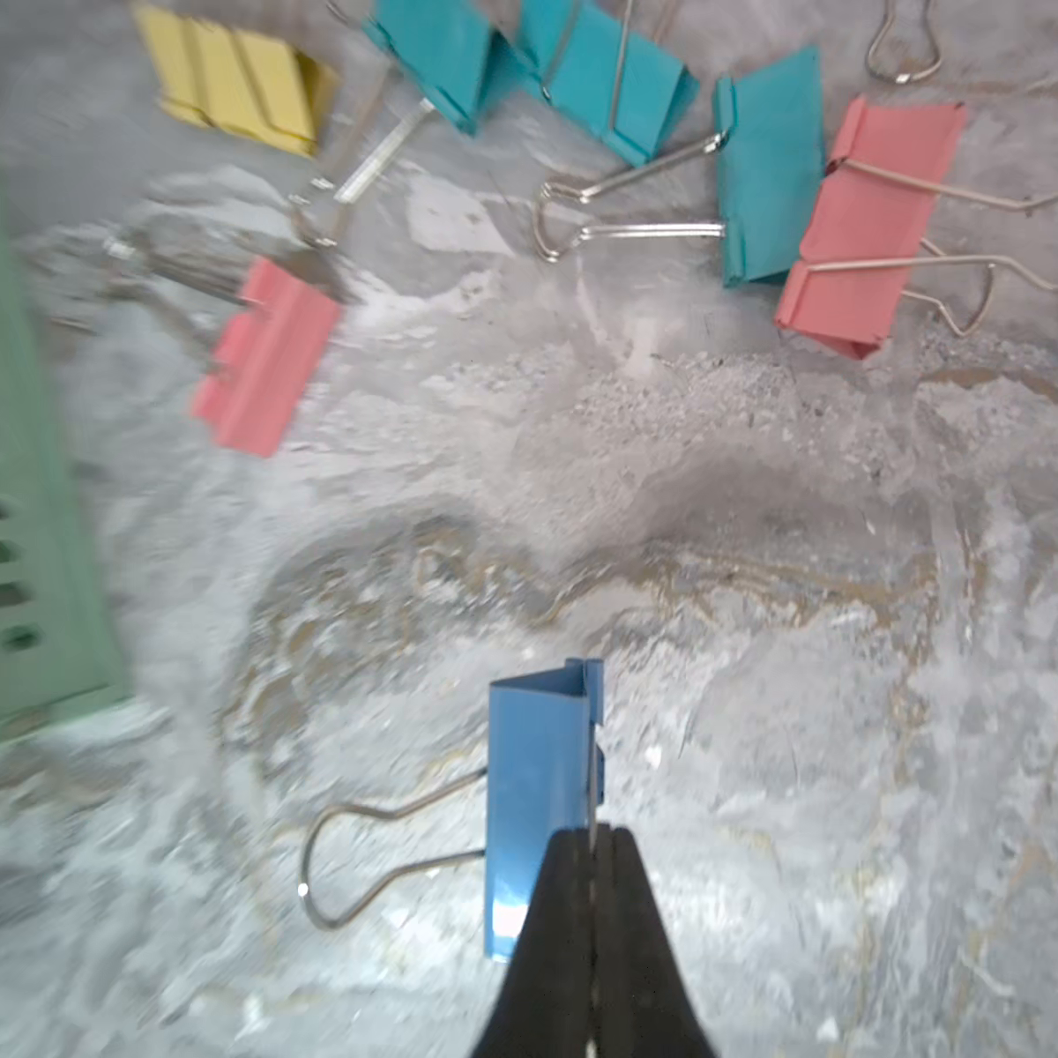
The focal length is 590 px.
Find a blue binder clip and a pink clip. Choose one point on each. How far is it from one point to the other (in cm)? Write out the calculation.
Blue binder clip: pixel (767, 108), depth: about 15.4 cm
Pink clip: pixel (873, 214), depth: about 13.7 cm
Offset in the image plane: about 3.9 cm
Depth offset = 15.4 - 13.7 = 1.7 cm
Straight-line distance = sqrt(offset in the image plane^2 + depth offset^2) = sqrt(3.9^2 + 1.7^2) = 4.3 cm
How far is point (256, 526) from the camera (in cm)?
18.8
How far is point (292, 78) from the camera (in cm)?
16.9
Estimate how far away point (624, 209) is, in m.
0.17
